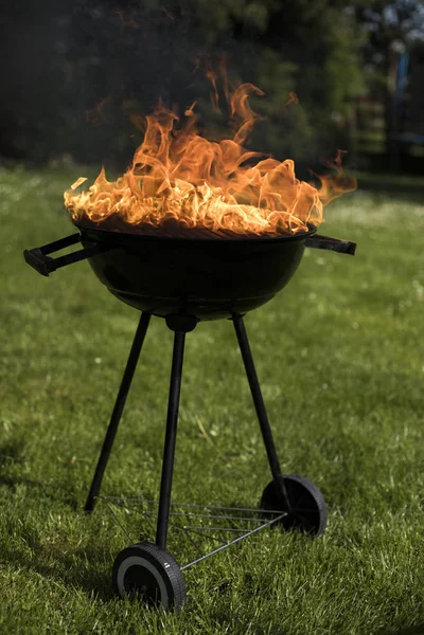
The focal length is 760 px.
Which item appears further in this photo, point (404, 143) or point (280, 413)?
point (404, 143)

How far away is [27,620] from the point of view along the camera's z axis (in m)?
2.43

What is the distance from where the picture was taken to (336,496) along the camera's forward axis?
348cm

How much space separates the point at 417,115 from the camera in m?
23.9

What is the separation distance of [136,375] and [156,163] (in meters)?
2.35

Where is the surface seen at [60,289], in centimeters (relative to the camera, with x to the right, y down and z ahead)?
(-136, -25, 684)

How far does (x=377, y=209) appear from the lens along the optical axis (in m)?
13.5

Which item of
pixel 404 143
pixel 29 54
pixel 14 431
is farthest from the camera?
pixel 404 143

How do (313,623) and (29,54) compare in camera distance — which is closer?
(313,623)

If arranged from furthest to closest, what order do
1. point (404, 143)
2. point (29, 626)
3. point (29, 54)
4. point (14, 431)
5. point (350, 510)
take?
point (404, 143), point (29, 54), point (14, 431), point (350, 510), point (29, 626)

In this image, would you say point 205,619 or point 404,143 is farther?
point 404,143

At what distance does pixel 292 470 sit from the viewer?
3766 mm

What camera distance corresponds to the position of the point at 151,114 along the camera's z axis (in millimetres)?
3059

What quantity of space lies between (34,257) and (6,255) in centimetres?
558

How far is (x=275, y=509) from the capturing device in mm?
3303

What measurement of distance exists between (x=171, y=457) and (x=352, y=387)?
2.45 metres

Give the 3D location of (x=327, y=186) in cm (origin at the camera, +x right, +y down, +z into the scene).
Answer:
(46, -53, 307)

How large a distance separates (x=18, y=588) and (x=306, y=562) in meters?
1.06

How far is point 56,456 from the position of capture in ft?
12.2

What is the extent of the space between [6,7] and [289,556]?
16562mm

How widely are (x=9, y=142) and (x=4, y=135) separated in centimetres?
19

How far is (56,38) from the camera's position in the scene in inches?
701

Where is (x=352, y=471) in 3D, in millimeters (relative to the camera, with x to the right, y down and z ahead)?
(687, 754, 3715)
